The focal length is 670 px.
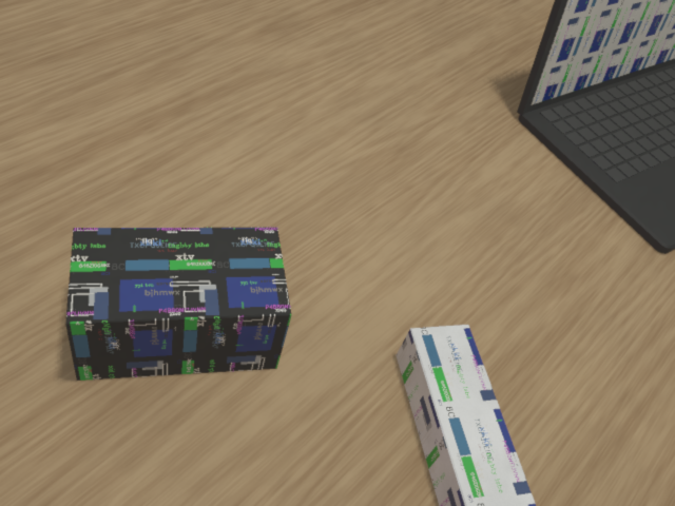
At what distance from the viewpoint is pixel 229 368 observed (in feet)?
1.476

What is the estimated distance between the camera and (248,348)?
0.433 m

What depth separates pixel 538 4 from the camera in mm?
882

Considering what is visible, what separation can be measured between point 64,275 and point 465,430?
29.7cm

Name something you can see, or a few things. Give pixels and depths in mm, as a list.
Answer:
- box (175,300): 400 mm

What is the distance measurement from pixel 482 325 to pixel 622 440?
0.129 m

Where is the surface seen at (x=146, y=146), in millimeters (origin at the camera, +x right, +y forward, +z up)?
(-164, 572, 92)

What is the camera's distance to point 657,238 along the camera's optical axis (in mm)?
616

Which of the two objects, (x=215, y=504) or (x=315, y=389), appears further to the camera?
(x=315, y=389)

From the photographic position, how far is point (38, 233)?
493mm

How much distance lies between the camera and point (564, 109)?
0.716 meters

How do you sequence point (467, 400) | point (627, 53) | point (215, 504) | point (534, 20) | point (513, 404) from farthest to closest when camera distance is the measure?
point (534, 20) → point (627, 53) → point (513, 404) → point (467, 400) → point (215, 504)

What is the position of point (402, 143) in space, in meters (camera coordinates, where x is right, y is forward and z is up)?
(0.063, 0.644, 0.106)

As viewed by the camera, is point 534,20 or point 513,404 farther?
point 534,20

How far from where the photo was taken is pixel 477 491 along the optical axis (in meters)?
0.396

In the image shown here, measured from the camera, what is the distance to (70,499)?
38.3cm

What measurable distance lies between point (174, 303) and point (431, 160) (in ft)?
1.070

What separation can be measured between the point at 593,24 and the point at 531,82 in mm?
84
